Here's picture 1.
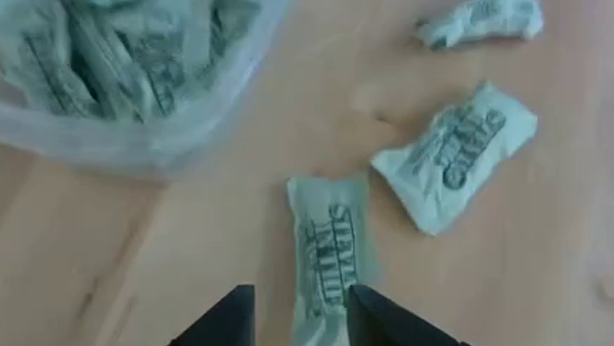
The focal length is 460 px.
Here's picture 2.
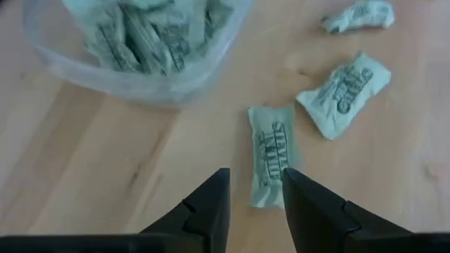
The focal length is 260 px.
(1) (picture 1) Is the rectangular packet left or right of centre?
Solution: right
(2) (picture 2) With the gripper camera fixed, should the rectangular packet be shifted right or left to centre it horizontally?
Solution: left
